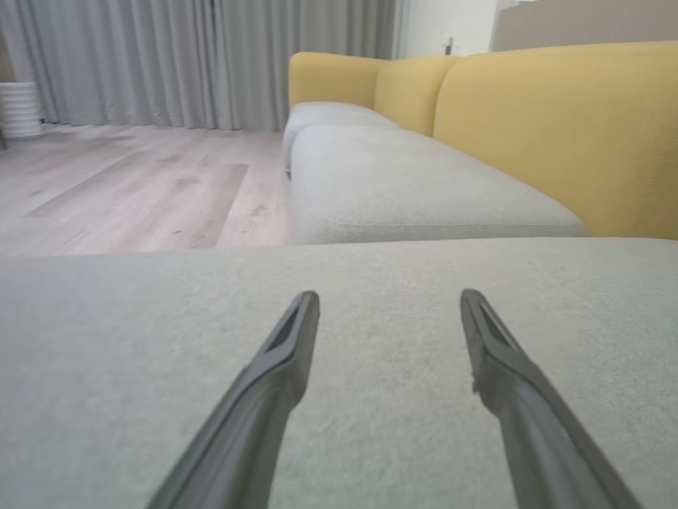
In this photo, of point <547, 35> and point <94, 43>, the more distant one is point <94, 43>.
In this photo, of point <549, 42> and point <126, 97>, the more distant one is point <126, 97>.
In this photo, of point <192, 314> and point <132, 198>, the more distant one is point <132, 198>.
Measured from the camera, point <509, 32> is 1.53 meters away.
